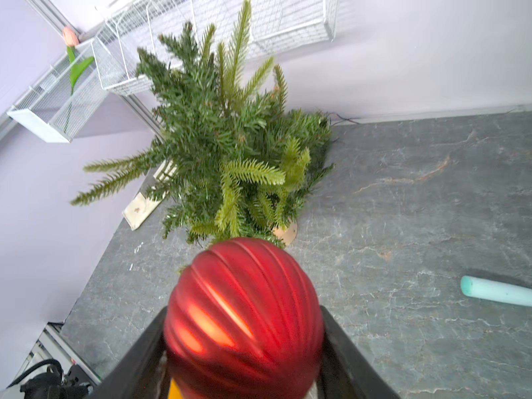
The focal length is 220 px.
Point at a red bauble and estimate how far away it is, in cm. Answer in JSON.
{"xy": [243, 327], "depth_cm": 6.5}
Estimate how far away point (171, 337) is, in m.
0.070
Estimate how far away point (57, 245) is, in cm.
67.3
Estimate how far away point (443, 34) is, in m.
0.373
